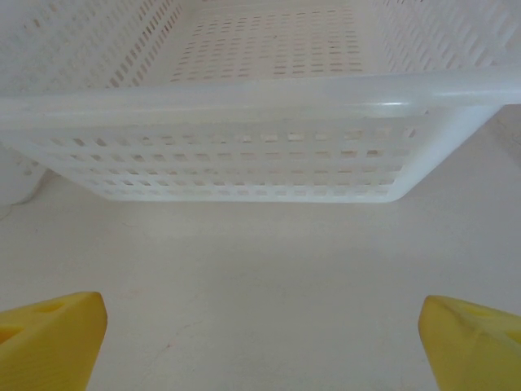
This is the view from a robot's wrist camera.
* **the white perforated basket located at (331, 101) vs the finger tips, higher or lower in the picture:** higher
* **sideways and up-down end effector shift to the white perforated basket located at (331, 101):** 18 mm right / 56 mm up
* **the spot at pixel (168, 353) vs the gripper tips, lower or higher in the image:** lower
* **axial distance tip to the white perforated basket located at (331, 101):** 20 mm
